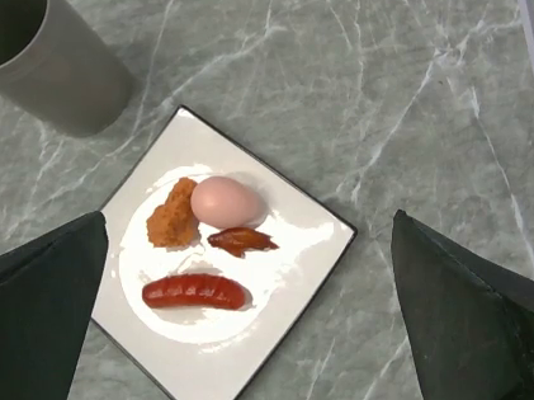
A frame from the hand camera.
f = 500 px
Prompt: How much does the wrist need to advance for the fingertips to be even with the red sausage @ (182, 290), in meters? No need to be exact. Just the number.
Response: 0.11

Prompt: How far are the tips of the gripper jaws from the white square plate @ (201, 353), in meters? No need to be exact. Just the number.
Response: 0.33

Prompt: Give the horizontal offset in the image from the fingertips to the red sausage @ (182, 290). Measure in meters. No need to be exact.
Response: left by 0.07

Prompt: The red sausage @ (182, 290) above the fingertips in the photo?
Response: no

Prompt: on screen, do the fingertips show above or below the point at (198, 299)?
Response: above

